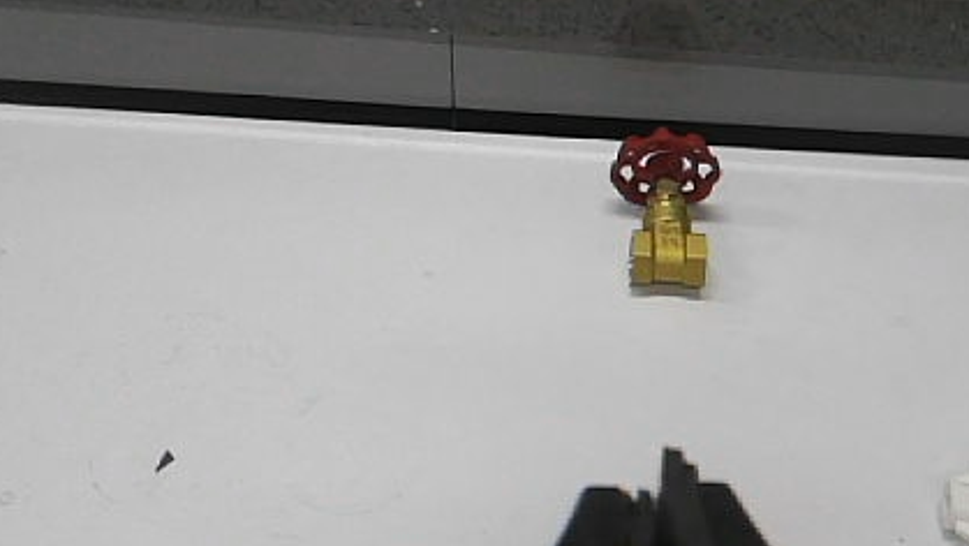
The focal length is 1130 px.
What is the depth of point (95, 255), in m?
0.496
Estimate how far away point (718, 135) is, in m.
0.610
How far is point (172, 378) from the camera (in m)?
0.446
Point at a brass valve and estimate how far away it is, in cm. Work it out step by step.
Pixel: (667, 170)
Edge pixels: (660, 284), (666, 131)
Span in the image = √((666 − 660)² + (284 − 131)²) = 153 px
Actual span ≈ 7.4 cm
Distance from the camera = focal length × actual span / span in the image = 1130 × 7.4 / 153 = 54.7 cm
